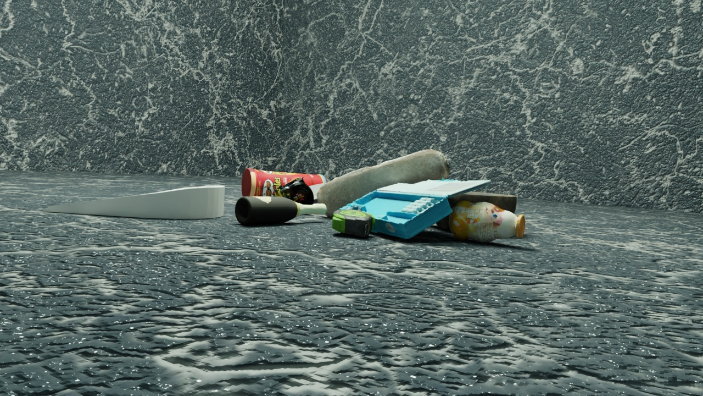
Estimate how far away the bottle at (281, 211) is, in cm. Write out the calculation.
Opposite edges: (234, 210), (326, 210)
Actual size across the view ≈ 15.9 cm
Size in pixels = 326 - 234 = 92 px
Focal length ≈ 500 px
Depth = focal length × actual size / size in pixels = 500 × 15.9 / 92 = 86.4 cm
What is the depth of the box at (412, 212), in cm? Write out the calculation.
Opposite edges: (335, 213), (489, 181)
Actual size across the view ≈ 26.4 cm
Size in pixels = √((489 - 335)² + (213 - 181)²) = 157 px
Depth = focal length × actual size / size in pixels = 500 × 26.4 / 157 = 84.1 cm
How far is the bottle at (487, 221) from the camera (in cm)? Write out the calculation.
Opposite edges: (449, 220), (525, 224)
Actual size across the view ≈ 11.7 cm
Size in pixels = √((525 - 449)² + (224 - 220)²) = 76 px
Depth = focal length × actual size / size in pixels = 500 × 11.7 / 76 = 77.0 cm
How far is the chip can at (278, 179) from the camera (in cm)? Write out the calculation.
Opposite edges: (241, 181), (326, 181)
Actual size across the view ≈ 22.8 cm
Size in pixels = 326 - 241 = 85 px
Depth = focal length × actual size / size in pixels = 500 × 22.8 / 85 = 134.1 cm
